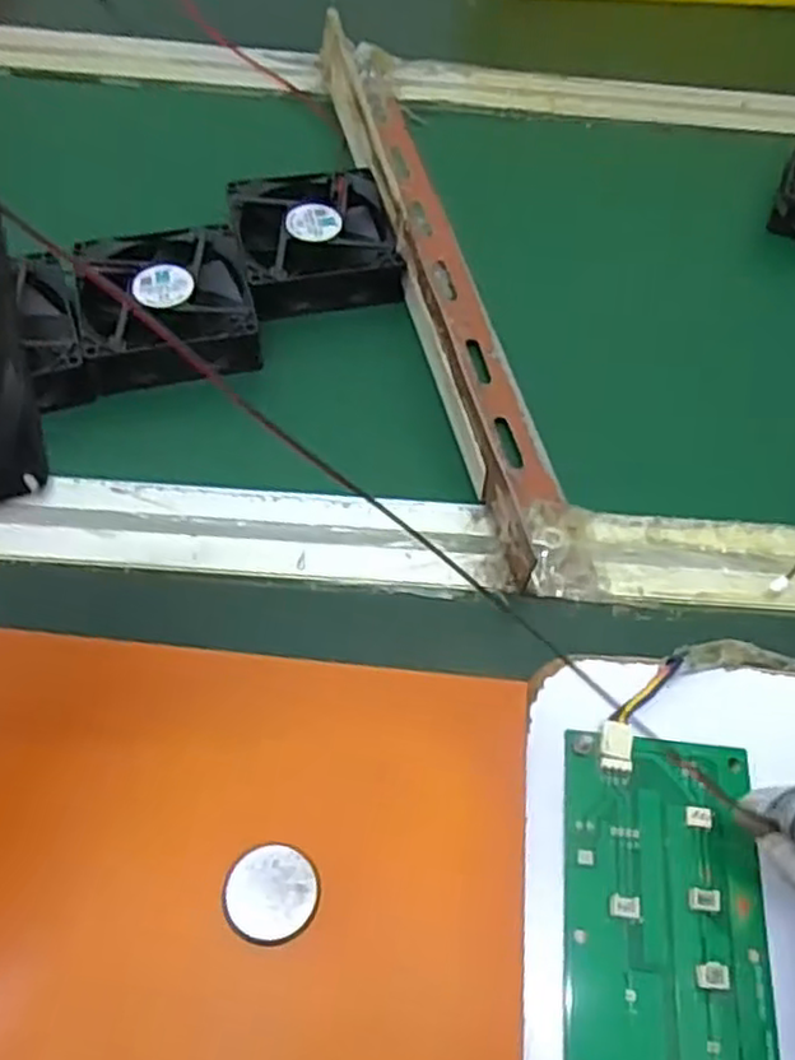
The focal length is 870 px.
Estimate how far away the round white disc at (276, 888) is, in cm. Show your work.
Edge pixels: (270, 843), (270, 945)
Real size ≈ 3.2 cm
Size in pixels = 945 - 843 = 102 px
Depth = focal length · real size / size in pixels = 870 · 3.2 / 102 = 27.3 cm
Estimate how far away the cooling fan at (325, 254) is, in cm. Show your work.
Edge pixels: (242, 252), (394, 232)
Real size ≈ 8.0 cm
Size in pixels = √((394 - 242)² + (252 - 232)²) = 153 px
Depth = focal length · real size / size in pixels = 870 · 8.0 / 153 = 45.5 cm
